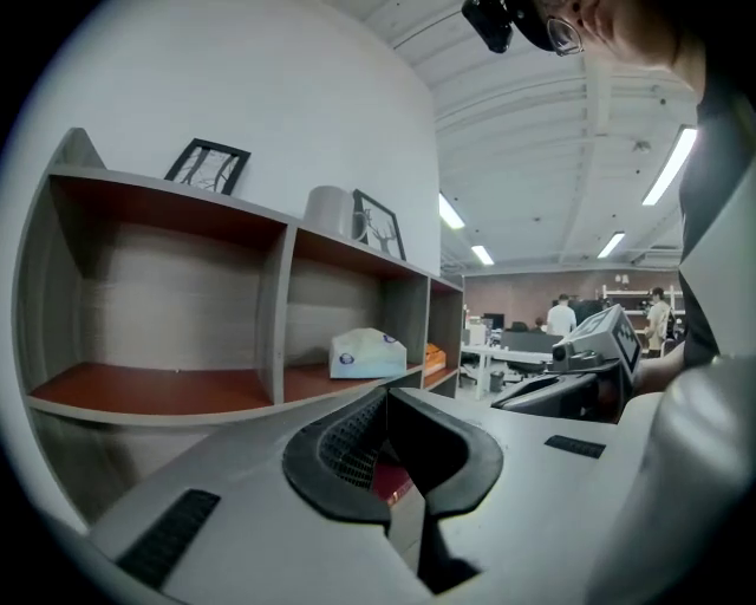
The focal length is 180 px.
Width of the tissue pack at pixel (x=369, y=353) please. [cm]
Maybe 8.6 cm.
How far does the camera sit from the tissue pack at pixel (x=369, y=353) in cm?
The tissue pack at pixel (x=369, y=353) sits about 28.2 cm away.
